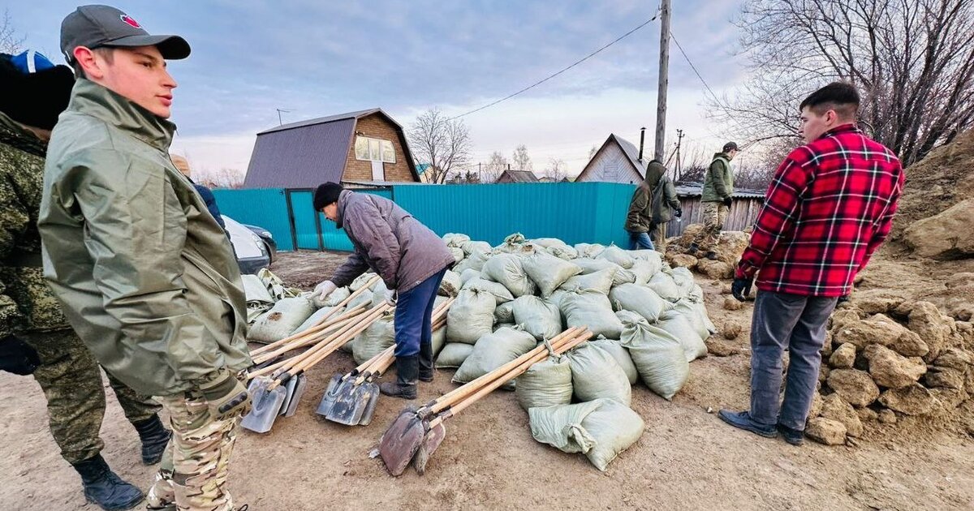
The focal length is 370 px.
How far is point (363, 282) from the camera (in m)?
3.977
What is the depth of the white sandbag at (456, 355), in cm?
289.6
